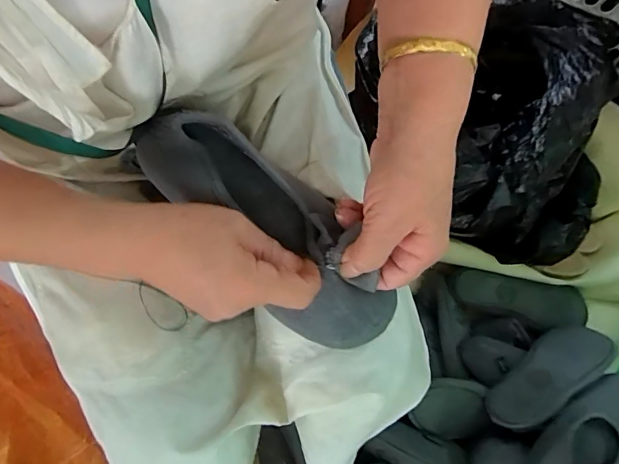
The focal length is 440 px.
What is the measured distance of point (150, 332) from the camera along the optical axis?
13.05 inches

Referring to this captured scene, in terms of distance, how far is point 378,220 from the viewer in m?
0.271

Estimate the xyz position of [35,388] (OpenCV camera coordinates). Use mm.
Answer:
(-335, 191, 512)

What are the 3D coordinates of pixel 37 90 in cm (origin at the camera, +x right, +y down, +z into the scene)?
(-12.6, -6.6, 19.5)

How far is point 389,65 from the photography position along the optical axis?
29.3 centimetres

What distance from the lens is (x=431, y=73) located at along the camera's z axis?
269 millimetres

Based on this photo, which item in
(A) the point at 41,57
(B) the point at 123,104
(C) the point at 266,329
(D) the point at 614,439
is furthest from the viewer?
(D) the point at 614,439

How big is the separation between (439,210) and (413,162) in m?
0.037

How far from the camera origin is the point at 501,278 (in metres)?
0.762

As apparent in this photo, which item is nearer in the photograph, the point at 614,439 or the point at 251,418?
the point at 251,418

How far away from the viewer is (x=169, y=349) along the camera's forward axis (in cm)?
33.3

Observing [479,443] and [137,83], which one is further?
[479,443]

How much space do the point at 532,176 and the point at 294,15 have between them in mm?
397

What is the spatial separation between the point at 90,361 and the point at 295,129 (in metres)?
0.254

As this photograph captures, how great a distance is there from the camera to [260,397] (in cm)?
38.1

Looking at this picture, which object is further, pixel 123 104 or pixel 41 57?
pixel 123 104

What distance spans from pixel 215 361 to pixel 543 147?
18.82 inches

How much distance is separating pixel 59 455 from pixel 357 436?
36.4 cm

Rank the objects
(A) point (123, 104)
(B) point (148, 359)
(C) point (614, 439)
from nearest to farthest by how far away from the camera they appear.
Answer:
1. (A) point (123, 104)
2. (B) point (148, 359)
3. (C) point (614, 439)

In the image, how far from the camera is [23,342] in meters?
0.551

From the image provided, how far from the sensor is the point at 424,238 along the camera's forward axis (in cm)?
28.1

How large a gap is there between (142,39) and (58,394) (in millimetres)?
480

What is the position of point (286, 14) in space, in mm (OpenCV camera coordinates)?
(-19, -178, 358)
